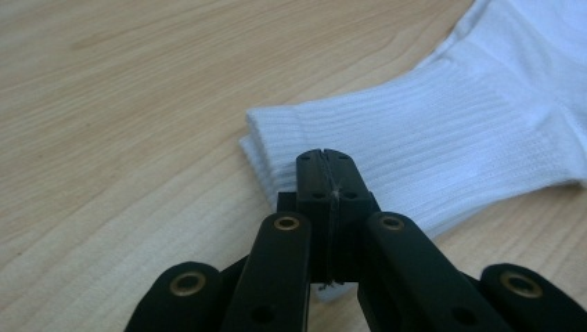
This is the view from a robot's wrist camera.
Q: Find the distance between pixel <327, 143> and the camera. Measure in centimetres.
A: The depth is 12.0 cm.
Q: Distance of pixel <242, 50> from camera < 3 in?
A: no
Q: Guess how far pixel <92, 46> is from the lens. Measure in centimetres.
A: 16.7 cm or so.
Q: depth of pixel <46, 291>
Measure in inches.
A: The camera is 4.3 in from pixel <46, 291>.
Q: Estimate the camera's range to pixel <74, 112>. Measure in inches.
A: About 5.8 in.
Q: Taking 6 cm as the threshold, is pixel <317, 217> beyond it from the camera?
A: yes
